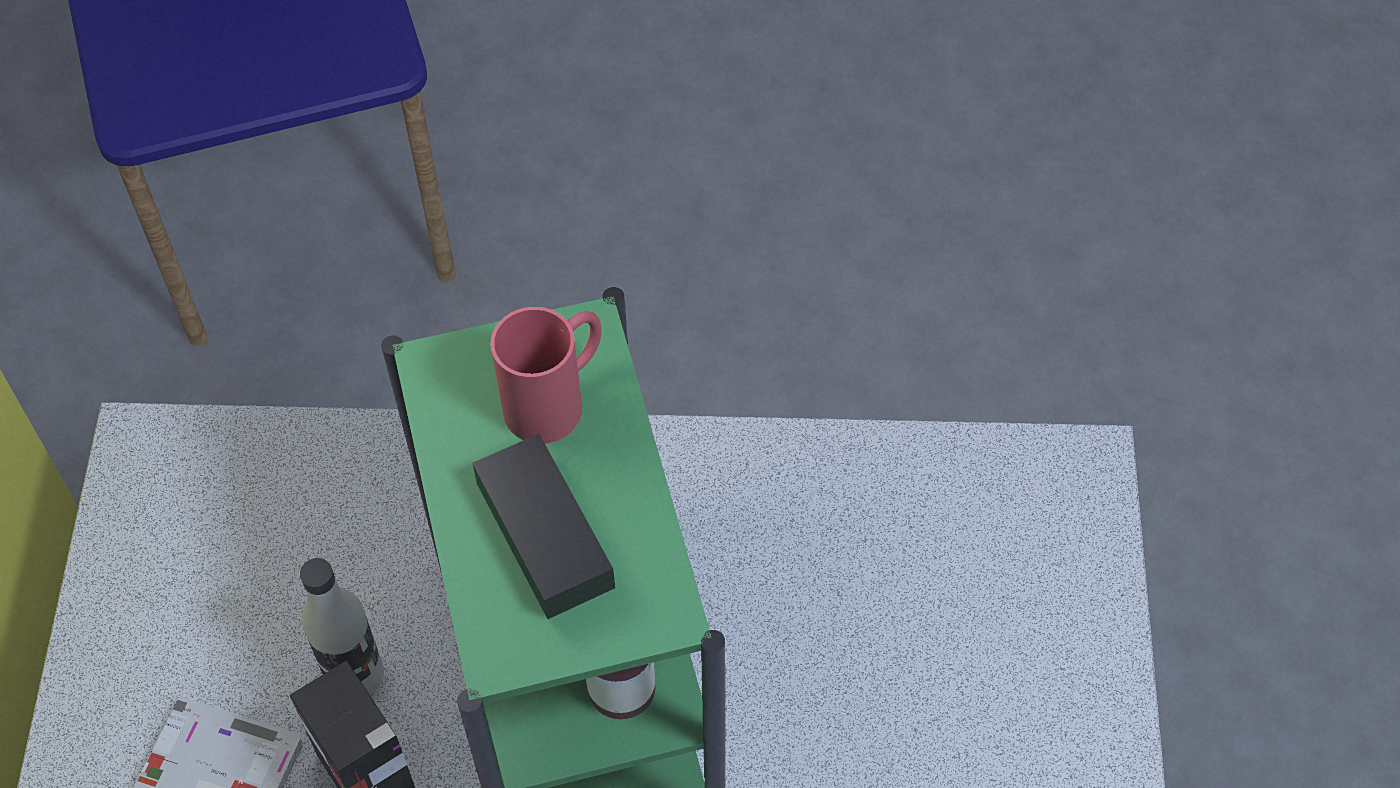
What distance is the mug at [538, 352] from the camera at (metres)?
1.73
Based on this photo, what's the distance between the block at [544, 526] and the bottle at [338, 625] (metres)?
0.39
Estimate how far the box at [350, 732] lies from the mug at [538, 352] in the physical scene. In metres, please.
0.43
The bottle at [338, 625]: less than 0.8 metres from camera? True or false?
False.
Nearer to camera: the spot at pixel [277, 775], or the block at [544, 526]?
block at [544, 526]
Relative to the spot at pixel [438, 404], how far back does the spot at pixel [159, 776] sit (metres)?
0.27
